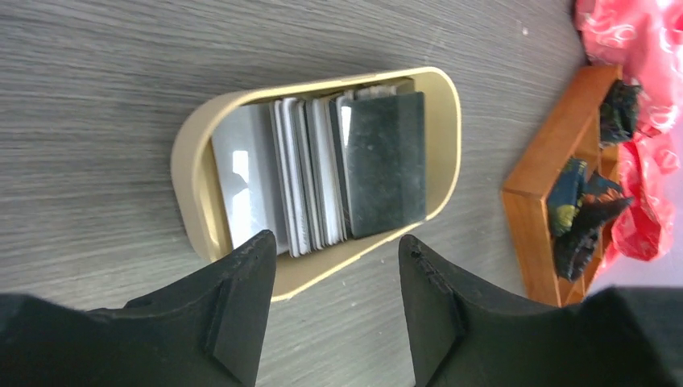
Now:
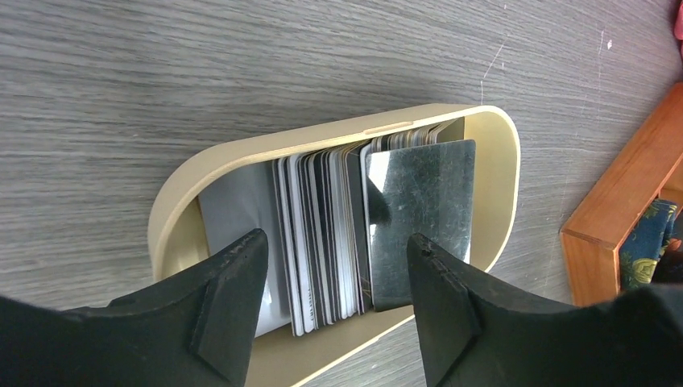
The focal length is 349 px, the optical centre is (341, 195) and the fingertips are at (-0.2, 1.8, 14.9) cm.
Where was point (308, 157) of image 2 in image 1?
[297, 102]
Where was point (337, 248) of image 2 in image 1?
[322, 181]
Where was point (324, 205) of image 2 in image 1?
[311, 143]
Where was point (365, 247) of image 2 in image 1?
[344, 181]
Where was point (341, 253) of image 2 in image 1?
[326, 185]
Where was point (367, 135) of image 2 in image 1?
[343, 82]
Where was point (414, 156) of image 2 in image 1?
[378, 104]
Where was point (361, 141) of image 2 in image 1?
[338, 90]
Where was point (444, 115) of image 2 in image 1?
[399, 72]
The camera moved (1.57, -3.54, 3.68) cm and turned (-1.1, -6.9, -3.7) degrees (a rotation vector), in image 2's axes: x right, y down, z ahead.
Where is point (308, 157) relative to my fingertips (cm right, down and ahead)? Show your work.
Same point in image 1: (297, 102)
Lens distortion: small
Without the rotation = (297, 102) rotated by (1.1, 6.9, 3.7) degrees = (345, 94)
Shift in y = 94 - 157 = -63 px
Pixels from centre = 94 - 195 = -101 px
Depth = (focal length · move down - pixels from centre · move ahead) / shift = (349 · (-3.54) - (-101) · 3.68) / (-63) = (-1235.46 - (-371.68)) / (-63) = -863.78 / (-63) = 13.7 cm
Right of the camera = (x - centre x) · depth / focal length = (308 - 341) · 13.7 / 349 = -1.3 cm
Down from the camera = (y - centre y) · depth / focal length = (157 - 195) · 13.7 / 349 = -1.5 cm
Offset = (right, down, depth) - fingertips = (-1.3, -1.5, 13.7) - (-0.2, 1.8, 14.9) = (-1.1, -3.3, -1.2) cm
Would the fingertips close on that exact spot? no
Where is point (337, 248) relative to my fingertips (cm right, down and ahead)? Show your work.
Same point in image 1: (322, 181)
Lens distortion: small
Without the rotation = (322, 181) rotated by (1.1, 6.9, 3.7) degrees = (365, 174)
Shift in y = 174 - 248 = -74 px
Pixels from centre = 174 - 195 = -21 px
Depth = (focal length · move down - pixels from centre · move ahead) / shift = (349 · (-3.54) - (-21) · 3.68) / (-74) = (-1235.46 - (-77.28)) / (-74) = -1158.18 / (-74) = 15.7 cm
Right of the camera = (x - centre x) · depth / focal length = (337 - 341) · 15.7 / 349 = -0.2 cm
Down from the camera = (y - centre y) · depth / focal length = (248 - 195) · 15.7 / 349 = 2.4 cm
Offset = (right, down, depth) - fingertips = (-0.2, 2.4, 15.7) - (-0.2, 1.8, 14.9) = (0.0, 0.6, 0.8) cm
Would the fingertips close on that exact spot? yes
